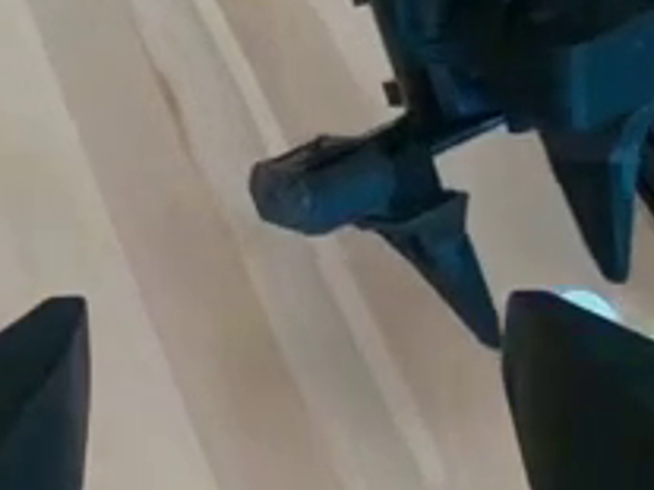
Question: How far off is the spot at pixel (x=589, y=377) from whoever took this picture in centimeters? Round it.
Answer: The camera is 9 cm from the spot at pixel (x=589, y=377).

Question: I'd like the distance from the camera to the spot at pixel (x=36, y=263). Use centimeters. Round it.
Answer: 46 cm or so.

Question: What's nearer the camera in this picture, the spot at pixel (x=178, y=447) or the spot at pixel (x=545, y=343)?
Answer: The spot at pixel (x=545, y=343) is closer.

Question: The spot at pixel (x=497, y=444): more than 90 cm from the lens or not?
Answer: no

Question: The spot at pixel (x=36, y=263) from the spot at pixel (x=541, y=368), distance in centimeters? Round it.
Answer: The distance is about 39 cm.

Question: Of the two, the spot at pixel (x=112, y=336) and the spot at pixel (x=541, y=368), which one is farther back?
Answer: It would be the spot at pixel (x=112, y=336).

